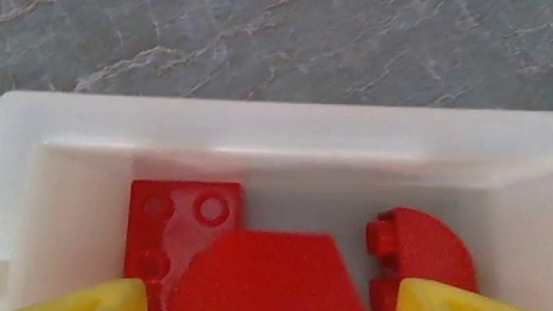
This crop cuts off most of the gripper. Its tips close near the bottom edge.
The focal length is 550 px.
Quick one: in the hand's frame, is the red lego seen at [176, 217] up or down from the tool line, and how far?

0.023 meters down

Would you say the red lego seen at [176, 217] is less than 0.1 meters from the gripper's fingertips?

yep

